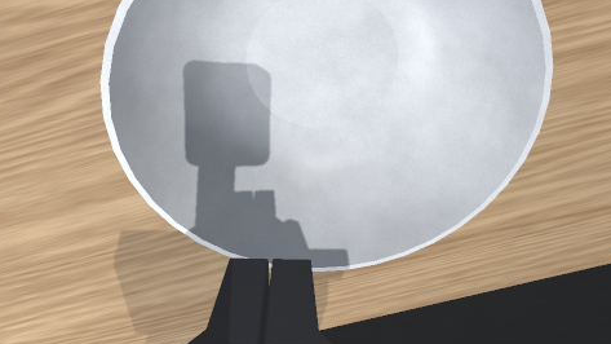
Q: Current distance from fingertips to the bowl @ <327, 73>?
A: Something like 15.5 cm.
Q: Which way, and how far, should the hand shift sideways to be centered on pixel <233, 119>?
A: 3.4 cm left or so.
